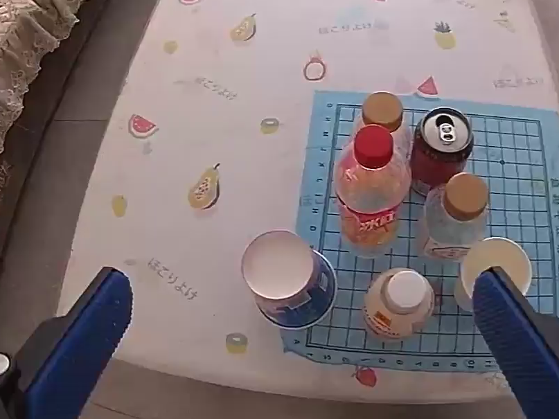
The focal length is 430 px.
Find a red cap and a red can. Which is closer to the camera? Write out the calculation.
Red cap: pixel (371, 143), depth ≈ 30.9 cm
Red can: pixel (445, 139), depth ≈ 41.1 cm
Depths: 30.9 < 41.1
Answer: red cap
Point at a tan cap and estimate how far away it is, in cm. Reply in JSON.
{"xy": [464, 195], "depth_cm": 34.7}
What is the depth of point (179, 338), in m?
0.46
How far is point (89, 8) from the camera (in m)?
1.32
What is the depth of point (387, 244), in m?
0.45
